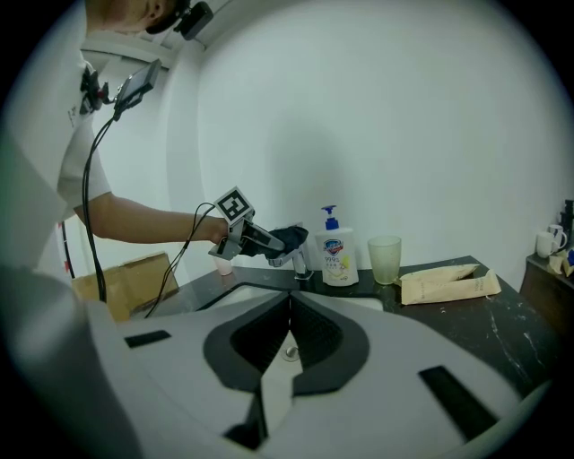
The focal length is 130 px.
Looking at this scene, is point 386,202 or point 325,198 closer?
point 386,202

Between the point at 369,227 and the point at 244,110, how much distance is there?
694mm

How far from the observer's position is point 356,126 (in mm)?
321

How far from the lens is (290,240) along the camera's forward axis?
345 mm

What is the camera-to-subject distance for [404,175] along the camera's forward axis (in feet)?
0.947

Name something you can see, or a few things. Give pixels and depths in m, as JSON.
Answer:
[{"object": "blue-capped soap bottle", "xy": [339, 253], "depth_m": 0.303}]

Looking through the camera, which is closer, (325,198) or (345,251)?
(345,251)

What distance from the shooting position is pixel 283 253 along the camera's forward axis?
342 millimetres

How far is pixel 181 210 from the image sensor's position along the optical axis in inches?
22.93

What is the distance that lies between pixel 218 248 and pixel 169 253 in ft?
2.149

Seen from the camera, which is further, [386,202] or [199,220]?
[386,202]

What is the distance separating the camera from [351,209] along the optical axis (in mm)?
379

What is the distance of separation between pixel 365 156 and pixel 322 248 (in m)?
0.290

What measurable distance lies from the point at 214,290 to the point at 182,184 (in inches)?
22.29

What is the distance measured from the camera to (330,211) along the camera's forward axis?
0.313m

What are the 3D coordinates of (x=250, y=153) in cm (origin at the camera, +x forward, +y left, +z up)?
(50.4, 15.3, 29.8)

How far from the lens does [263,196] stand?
0.511 meters

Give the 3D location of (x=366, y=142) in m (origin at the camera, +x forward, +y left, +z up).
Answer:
(0.319, -0.225, 0.243)
